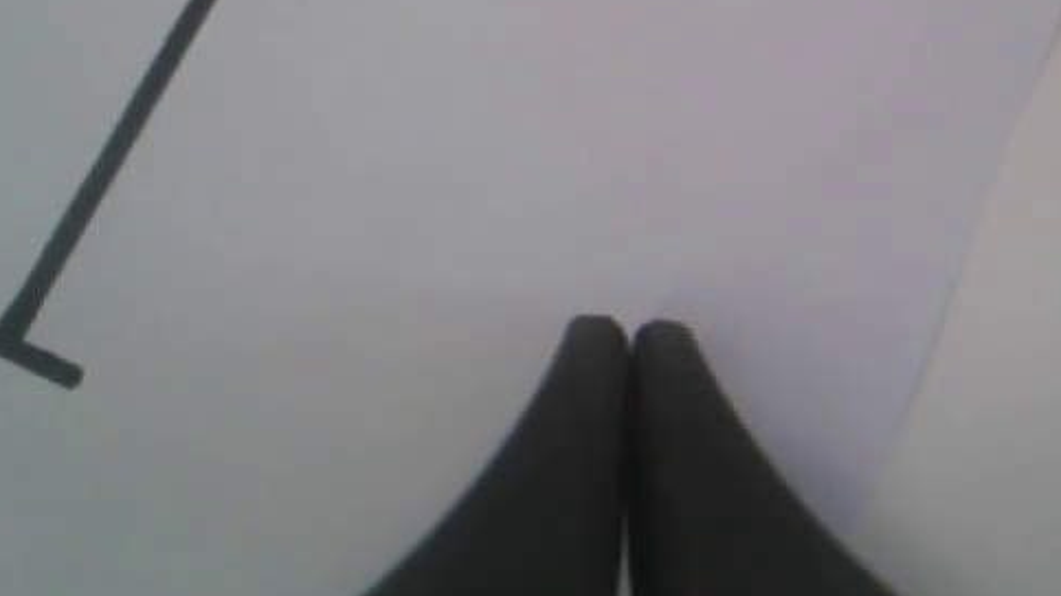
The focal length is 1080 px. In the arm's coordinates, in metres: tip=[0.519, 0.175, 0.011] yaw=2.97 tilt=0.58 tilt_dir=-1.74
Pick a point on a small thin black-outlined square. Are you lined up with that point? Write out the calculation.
Small thin black-outlined square: at (3, 337)
Where the gripper would land: (636, 456)
Offset right in the picture ≈ -0.076 m
Offset up in the picture ≈ 0.012 m
Picture right, in the arm's axes = (cos(yaw), sin(yaw)) = (cos(2.97), sin(2.97)) = (-0.985, 0.171)
Picture up, in the arm's axes = (-sin(yaw), cos(yaw)) = (-0.171, -0.985)
Move = offset right × picture right + offset up × picture up = -0.076 × (-0.985, 0.171) + 0.012 × (-0.171, -0.985) = (0.073, -0.025) m
New position = tip + move = (0.519, 0.175) + (0.073, -0.025) = (0.592, 0.150) m
Length of the move = √(0.073² + (-0.025)²) = 0.077 m
Lined up (within 0.02 m)? 0.077 ≥ 0.02, so no
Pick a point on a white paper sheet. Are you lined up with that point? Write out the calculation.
White paper sheet: at (638, 7)
Where the gripper would land: (636, 456)
Offset right in the picture ≈ -0.001 m
Offset up in the picture ≈ 0.057 m
Picture right, in the arm's axes = (cos(yaw), sin(yaw)) = (cos(2.97), sin(2.97)) = (-0.985, 0.171)
Picture up, in the arm's axes = (-sin(yaw), cos(yaw)) = (-0.171, -0.985)
Move = offset right × picture right + offset up × picture up = -0.001 × (-0.985, 0.171) + 0.057 × (-0.171, -0.985) = (-0.009, -0.056) m
New position = tip + move = (0.519, 0.175) + (-0.009, -0.056) = (0.510, 0.119) m
Length of the move = √((-0.009)² + (-0.056)²) = 0.057 m
Lined up (within 0.02 m)? 0.057 ≥ 0.02, so no
